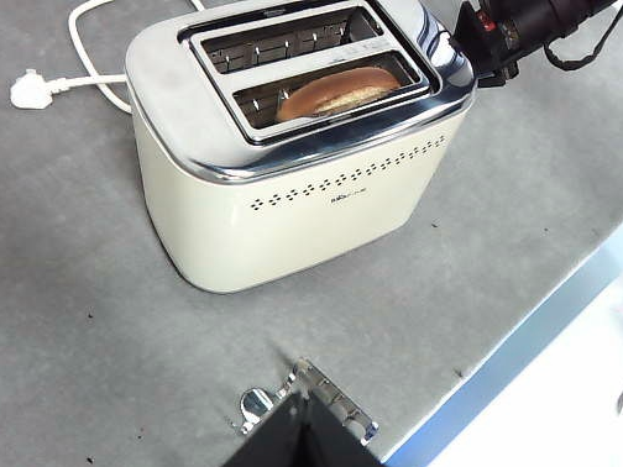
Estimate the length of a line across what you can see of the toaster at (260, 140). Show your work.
Real size ~ 25.9 cm
Opposite edges: (142, 170), (475, 87)
Size in pixels = sqrt((475 - 142)**2 + (170 - 87)**2) = 343 px
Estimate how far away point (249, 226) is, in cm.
40.2
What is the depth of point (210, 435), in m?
0.45
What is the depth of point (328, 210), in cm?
43.3
